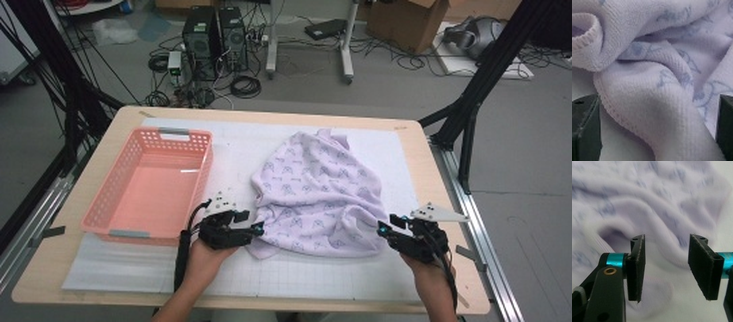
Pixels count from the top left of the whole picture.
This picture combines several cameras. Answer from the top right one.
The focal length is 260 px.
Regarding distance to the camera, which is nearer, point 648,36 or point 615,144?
point 615,144

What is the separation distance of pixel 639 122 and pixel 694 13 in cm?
9.1

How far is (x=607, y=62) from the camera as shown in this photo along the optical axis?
12.1cm

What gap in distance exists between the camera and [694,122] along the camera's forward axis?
0.313 ft

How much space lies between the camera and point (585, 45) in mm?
127

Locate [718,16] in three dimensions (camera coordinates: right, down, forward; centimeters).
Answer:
(4.7, -4.6, 19.4)

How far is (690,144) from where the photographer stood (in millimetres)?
91

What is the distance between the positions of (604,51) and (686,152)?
5.8 cm

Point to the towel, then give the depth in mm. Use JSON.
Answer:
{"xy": [680, 156], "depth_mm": 89}

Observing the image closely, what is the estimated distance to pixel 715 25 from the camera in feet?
0.622

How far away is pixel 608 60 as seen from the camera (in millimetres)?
120

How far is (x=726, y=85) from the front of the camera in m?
0.146

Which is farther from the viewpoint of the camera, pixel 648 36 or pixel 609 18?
pixel 648 36

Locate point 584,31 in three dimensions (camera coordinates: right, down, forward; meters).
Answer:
(-0.037, -0.026, 0.139)

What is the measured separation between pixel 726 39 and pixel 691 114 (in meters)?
0.102

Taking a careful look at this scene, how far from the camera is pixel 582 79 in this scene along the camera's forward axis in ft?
0.501
